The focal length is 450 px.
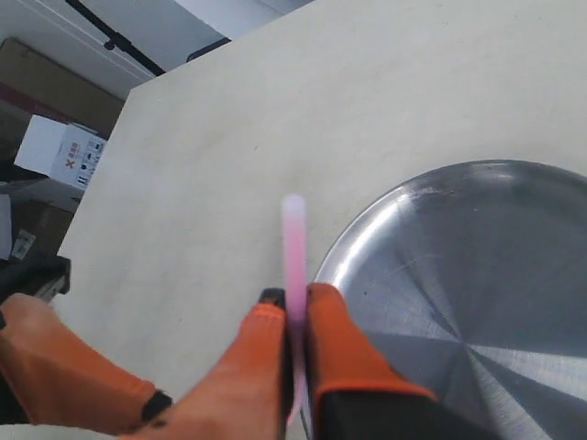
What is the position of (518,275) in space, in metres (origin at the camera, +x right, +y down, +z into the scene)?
(0.155, 0.051, 0.311)

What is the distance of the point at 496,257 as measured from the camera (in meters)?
0.33

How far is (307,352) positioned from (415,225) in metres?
0.30

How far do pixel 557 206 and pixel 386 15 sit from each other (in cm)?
32.9

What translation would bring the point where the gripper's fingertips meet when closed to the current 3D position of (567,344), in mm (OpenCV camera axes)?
(165, 53, 156)

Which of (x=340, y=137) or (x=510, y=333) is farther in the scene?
(x=340, y=137)

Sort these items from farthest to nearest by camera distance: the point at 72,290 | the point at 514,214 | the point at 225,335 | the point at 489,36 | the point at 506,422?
the point at 72,290
the point at 225,335
the point at 489,36
the point at 514,214
the point at 506,422

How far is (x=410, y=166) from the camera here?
1.367 feet

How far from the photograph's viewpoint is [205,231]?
0.59 m

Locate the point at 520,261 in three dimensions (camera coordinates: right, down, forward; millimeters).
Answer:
(157, 42, 314)

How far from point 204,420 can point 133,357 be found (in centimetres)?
57.5

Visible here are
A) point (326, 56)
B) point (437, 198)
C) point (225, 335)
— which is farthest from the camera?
point (326, 56)

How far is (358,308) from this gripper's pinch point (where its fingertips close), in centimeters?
27.3

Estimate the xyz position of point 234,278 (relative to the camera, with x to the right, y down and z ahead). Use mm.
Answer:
(-65, 88, 514)

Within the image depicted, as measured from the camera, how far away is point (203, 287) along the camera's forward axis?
1.787ft

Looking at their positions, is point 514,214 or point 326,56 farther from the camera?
point 326,56

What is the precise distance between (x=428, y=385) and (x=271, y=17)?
68.7 cm

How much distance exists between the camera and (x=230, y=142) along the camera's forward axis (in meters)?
0.65

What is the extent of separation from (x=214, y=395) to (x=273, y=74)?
61.7 cm

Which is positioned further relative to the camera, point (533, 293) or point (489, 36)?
point (489, 36)

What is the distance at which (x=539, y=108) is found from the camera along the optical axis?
14.11 inches

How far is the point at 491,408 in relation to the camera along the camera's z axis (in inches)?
11.37

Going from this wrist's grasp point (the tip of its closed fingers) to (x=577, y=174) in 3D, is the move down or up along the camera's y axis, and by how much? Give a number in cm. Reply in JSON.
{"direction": "up", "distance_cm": 5.1}

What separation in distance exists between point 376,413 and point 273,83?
60.8 centimetres

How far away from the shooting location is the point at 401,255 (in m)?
0.38

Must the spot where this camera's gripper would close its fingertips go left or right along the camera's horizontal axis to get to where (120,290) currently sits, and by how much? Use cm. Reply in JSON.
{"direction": "left", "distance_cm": 25.5}

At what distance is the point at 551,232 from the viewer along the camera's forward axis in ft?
1.01
